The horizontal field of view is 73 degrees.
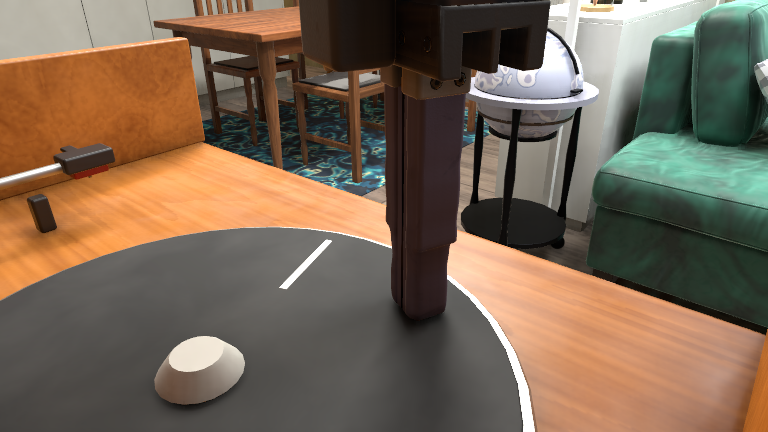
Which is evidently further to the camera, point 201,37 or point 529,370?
point 201,37

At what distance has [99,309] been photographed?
23.5 centimetres

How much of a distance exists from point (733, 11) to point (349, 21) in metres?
1.947

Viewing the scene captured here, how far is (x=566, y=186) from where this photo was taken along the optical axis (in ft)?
6.440

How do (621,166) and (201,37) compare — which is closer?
(621,166)

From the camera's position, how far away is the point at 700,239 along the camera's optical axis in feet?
5.158

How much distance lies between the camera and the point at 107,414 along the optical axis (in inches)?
7.12

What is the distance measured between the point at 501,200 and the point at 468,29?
206.9 cm

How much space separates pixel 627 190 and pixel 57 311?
5.469 ft

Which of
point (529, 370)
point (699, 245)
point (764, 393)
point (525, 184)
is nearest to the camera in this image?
point (764, 393)

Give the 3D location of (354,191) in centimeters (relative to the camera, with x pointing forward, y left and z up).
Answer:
(260.6, 14.8, 12.3)

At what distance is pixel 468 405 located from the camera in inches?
7.20

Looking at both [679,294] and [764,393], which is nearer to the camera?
[764,393]

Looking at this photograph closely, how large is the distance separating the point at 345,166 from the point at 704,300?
1.859m

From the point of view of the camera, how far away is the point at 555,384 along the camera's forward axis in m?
0.213

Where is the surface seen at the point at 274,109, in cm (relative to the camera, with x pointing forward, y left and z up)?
(247.7, 52.4, 51.0)

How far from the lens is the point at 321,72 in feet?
17.435

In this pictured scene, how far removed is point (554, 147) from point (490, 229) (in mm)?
449

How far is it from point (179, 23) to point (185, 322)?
277.3 cm

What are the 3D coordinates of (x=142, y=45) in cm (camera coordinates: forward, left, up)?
(42.8, 19.9, 14.1)

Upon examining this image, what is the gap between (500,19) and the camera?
0.147 metres

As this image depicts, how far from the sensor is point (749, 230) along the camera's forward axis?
56.76 inches

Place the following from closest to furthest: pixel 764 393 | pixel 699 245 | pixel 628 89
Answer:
pixel 764 393 → pixel 699 245 → pixel 628 89
